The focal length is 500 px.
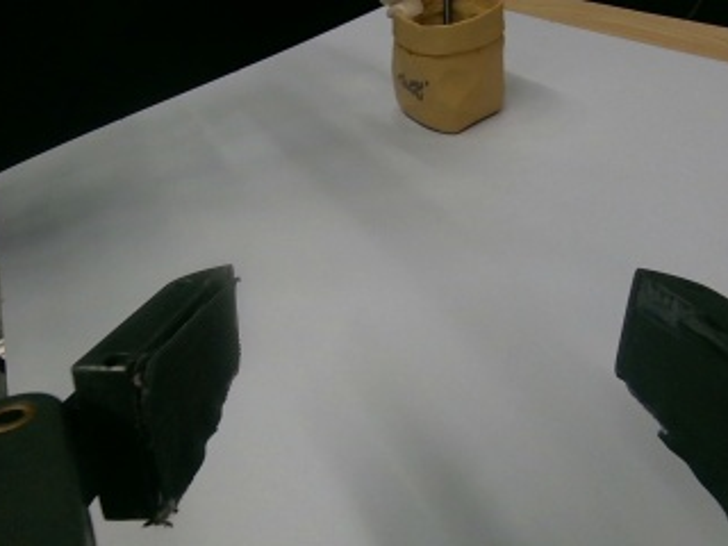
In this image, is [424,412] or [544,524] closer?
[544,524]

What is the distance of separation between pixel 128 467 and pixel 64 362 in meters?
0.244

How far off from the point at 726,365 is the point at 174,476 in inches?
3.15

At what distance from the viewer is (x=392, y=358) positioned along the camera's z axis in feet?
0.757

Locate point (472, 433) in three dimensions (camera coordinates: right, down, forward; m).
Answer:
(0.044, 0.064, 0.197)

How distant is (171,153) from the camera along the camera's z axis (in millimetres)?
419

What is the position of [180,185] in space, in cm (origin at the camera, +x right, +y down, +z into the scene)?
(-13.9, -6.7, 38.1)

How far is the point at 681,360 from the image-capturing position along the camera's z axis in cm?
7.4

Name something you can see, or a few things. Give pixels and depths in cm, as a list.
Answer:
- pouch (447, 62): 31.6 cm

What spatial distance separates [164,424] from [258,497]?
14.4cm

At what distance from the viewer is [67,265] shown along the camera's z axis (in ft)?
1.112

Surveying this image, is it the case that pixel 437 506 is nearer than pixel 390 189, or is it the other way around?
pixel 437 506

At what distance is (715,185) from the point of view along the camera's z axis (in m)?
0.262

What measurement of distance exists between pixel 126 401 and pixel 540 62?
0.421m

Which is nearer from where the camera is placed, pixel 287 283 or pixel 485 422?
pixel 485 422

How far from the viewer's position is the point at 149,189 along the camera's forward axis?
385 mm

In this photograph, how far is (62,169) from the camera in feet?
1.448

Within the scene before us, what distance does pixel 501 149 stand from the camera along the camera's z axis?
0.327m
